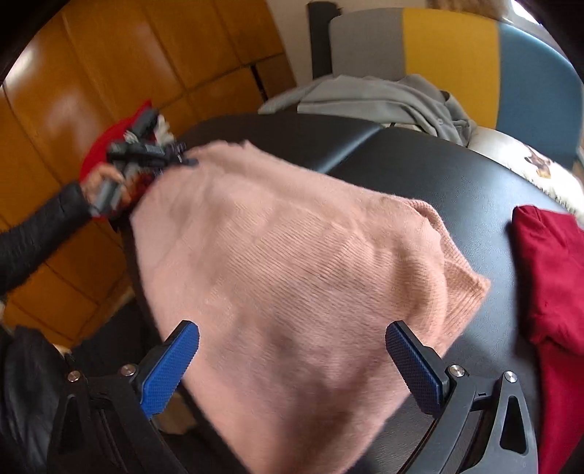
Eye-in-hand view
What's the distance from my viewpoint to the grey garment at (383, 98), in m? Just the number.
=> 0.560
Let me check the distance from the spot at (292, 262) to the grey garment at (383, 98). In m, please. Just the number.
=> 0.692
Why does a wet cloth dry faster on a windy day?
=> Wind carries away the moist air near the cloth, so water evaporates more quickly.
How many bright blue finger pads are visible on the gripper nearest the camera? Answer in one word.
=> Two
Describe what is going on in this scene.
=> A large piece of soft pink fabric is draped over a black surface, with grey and red cloth lying nearby. On the left, a person's dark-sleeved arm reaches in with a handheld device at the fabric's far end. Orange-brown wooden panels and a backrest with coloured sections are in the background.
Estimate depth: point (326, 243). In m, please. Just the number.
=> 0.189
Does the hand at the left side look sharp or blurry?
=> Fairly blurry
